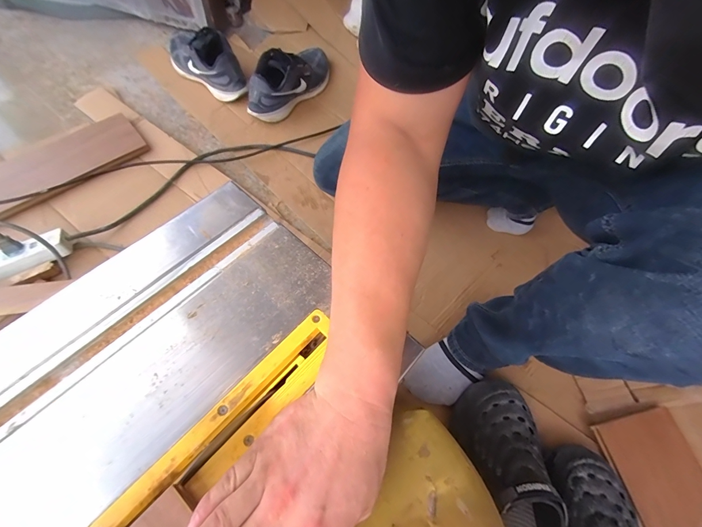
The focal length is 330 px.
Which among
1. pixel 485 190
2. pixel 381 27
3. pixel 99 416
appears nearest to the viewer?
pixel 381 27

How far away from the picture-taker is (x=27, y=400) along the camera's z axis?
281 mm

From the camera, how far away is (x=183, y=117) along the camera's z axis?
86.6cm

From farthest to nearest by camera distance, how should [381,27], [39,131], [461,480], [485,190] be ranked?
[39,131] > [485,190] > [461,480] > [381,27]

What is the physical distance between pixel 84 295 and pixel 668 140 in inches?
18.66

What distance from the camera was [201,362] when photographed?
297 millimetres

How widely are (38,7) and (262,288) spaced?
5.057 ft

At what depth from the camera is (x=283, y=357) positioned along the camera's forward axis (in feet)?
1.005

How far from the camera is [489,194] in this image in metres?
0.639

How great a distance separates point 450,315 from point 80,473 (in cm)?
55.9

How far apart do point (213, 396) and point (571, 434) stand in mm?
585

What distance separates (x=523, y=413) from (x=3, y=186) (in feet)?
3.581

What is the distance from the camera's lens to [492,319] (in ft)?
1.581

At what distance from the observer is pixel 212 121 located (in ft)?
2.796

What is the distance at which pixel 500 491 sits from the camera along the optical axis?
1.425ft

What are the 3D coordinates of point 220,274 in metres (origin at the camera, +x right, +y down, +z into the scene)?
(-0.136, 0.012, 0.340)

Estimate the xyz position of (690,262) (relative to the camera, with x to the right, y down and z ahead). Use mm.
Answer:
(192, 0, 186)

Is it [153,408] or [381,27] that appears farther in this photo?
[153,408]

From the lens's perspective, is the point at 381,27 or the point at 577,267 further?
the point at 577,267

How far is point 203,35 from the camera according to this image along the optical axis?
2.734 feet

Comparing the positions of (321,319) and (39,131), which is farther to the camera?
(39,131)

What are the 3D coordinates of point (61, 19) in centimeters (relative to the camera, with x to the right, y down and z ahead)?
(-98.6, -82.9, 111.4)

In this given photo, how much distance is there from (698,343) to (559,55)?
196 millimetres
